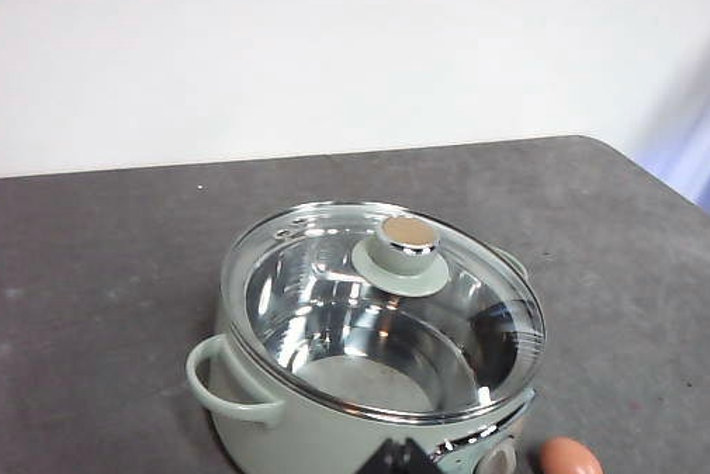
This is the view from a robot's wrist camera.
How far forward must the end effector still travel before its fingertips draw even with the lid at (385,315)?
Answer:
Looks like 41.7 cm.
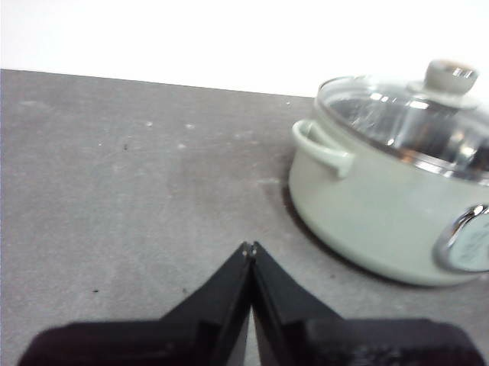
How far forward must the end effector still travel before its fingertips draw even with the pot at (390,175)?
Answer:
Looks like 15.8 cm.
